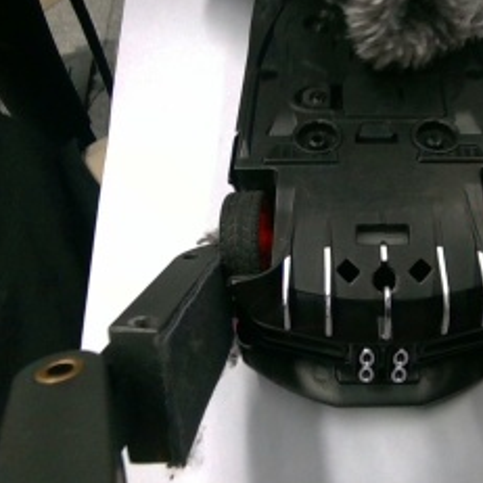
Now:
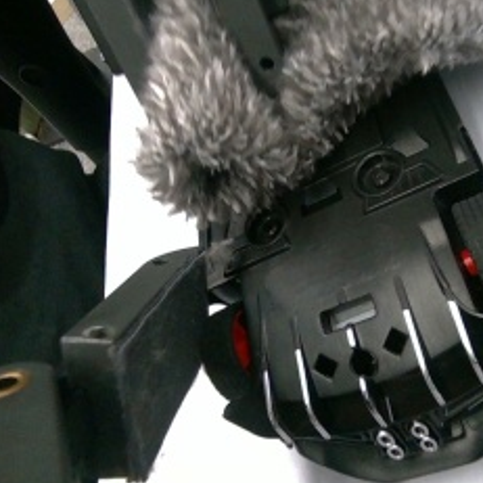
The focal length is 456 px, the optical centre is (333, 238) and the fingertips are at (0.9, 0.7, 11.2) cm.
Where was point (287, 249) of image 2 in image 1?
[334, 163]
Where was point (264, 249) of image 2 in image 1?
[310, 155]
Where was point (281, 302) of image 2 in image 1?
[318, 203]
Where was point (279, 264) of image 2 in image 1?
[323, 172]
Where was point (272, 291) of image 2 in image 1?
[311, 192]
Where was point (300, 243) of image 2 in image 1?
[348, 162]
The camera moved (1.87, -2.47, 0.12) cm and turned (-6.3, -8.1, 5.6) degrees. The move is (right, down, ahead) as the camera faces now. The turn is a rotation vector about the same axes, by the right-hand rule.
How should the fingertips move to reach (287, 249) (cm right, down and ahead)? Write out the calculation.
In image 1: (334, 163)
Lens distortion: small
With the camera's turn undone = (334, 163) rotated by (6.3, 8.1, -5.6) degrees = (390, 106)
Disparity in y = 106 - 249 = -143 px
Pixels from centre = 106 - 238 = -132 px
Depth = (focal length × move down - pixels from centre × move ahead) / disparity = (456 × (-2.47) - (-132) × 0.12) / (-143) = (-1126.32 - (-15.84)) / (-143) = -1110.48 / (-143) = 7.8 cm
Right of the camera = (x - centre x) × depth / focal length = (287 - 333) × 7.8 / 456 = -0.8 cm
Down from the camera = (y - centre y) × depth / focal length = (249 - 238) × 7.8 / 456 = 0.2 cm
Offset = (right, down, depth) - fingertips = (-0.8, 0.2, 7.8) - (0.9, 0.7, 11.2) = (-1.7, -0.5, -3.4) cm
Between the fingers? maybe
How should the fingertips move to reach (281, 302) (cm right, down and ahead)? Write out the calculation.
In image 1: (318, 203)
Lens distortion: small
With the camera's turn undone = (318, 203) rotated by (6.3, 8.1, -5.6) degrees = (377, 150)
Disparity in y = 150 - 302 = -152 px
Pixels from centre = 150 - 238 = -88 px
Depth = (focal length × move down - pixels from centre × move ahead) / disparity = (456 × (-2.47) - (-88) × 0.12) / (-152) = (-1126.32 - (-10.56)) / (-152) = -1115.76 / (-152) = 7.3 cm
Right of the camera = (x - centre x) × depth / focal length = (281 - 333) × 7.3 / 456 = -0.8 cm
Down from the camera = (y - centre y) × depth / focal length = (302 - 238) × 7.3 / 456 = 1.0 cm
Offset = (right, down, depth) - fingertips = (-0.8, 1.0, 7.3) - (0.9, 0.7, 11.2) = (-1.7, 0.3, -3.9) cm
Between the fingers? maybe
